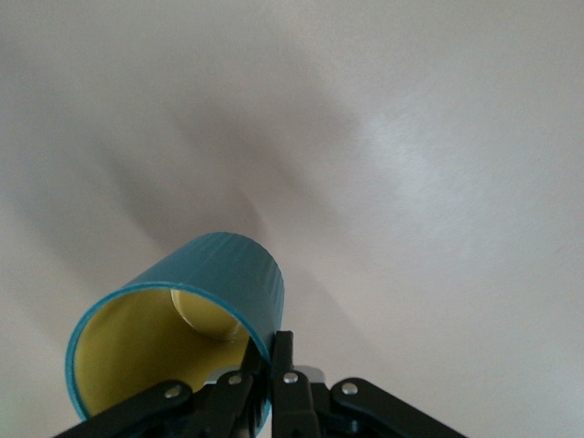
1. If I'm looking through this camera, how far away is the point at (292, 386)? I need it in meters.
Its depth is about 0.112 m.
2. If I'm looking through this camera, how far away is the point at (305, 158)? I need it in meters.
Its depth is about 0.259 m.
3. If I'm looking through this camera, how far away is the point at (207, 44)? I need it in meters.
Its depth is about 0.248 m.
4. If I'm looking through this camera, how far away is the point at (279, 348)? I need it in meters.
Its depth is about 0.142 m.
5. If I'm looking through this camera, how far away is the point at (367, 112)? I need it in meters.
Its depth is about 0.246 m.
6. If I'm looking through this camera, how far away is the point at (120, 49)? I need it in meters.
Its depth is about 0.255 m.
